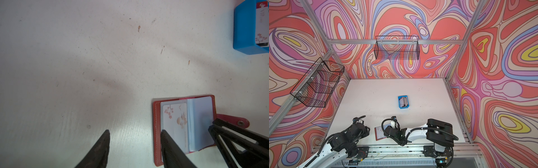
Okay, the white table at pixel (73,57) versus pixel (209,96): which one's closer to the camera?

The nearer one is the white table at pixel (73,57).

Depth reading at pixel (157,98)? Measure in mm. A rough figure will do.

About 169 mm from the camera.

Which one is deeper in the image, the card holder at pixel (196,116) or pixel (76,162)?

I think the card holder at pixel (196,116).

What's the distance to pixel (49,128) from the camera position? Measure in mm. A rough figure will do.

The depth is 117 mm.

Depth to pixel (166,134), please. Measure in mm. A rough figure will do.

Somewhere near 85 mm.

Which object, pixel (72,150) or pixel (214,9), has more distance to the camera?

Pixel (214,9).

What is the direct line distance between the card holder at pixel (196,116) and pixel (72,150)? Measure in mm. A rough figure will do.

216 mm or so.

